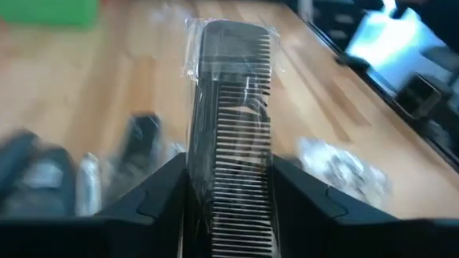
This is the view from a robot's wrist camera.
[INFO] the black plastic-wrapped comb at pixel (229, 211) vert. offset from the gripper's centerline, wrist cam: down: 0.005 metres
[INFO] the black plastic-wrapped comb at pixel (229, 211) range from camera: 0.087 metres
